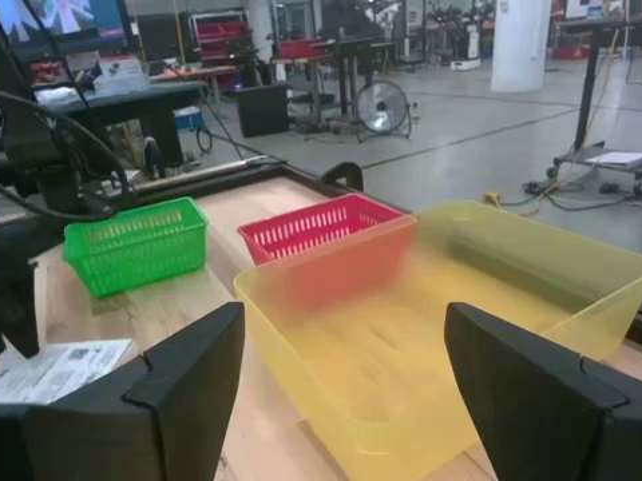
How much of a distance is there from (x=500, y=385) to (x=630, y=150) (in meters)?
3.687

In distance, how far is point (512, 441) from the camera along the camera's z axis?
8.0 centimetres

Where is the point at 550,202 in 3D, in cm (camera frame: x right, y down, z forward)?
(141.7, -23.5, 273.0)

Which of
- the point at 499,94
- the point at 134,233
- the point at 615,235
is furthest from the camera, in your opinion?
the point at 499,94

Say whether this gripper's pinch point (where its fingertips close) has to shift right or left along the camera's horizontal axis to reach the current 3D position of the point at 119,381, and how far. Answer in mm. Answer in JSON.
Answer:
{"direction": "left", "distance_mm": 37}

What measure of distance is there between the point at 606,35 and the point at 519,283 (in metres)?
2.979

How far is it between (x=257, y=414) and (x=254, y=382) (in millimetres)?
32

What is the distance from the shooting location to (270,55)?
4.619 meters

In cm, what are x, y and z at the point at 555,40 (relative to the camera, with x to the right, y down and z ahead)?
(270.1, -230.6, 508.4)

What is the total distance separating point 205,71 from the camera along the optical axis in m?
4.372

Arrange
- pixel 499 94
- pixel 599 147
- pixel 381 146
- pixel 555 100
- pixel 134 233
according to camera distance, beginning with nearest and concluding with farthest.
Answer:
pixel 134 233, pixel 599 147, pixel 381 146, pixel 555 100, pixel 499 94

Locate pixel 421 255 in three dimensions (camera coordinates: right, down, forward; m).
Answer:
(0.101, 0.016, 0.440)

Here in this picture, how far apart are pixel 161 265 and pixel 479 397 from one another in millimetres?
441

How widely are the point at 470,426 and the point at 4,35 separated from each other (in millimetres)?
674

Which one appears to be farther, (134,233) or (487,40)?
(487,40)

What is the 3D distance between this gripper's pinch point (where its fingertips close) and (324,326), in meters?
0.277

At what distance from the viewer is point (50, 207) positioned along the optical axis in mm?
629

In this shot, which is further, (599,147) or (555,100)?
(555,100)

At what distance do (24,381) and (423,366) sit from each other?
30.4 cm

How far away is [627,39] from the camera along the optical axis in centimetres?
246.2

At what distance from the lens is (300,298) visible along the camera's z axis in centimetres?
37.7

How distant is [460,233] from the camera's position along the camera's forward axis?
0.443 meters

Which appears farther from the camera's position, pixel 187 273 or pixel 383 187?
pixel 383 187

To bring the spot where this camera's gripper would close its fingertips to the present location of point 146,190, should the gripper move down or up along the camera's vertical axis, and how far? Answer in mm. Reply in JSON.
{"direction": "up", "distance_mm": 107}

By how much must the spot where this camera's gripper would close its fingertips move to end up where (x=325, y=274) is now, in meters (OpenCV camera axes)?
(-0.003, 0.011, 0.274)

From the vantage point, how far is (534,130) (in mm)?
4100

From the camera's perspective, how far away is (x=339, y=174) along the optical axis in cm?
69.4
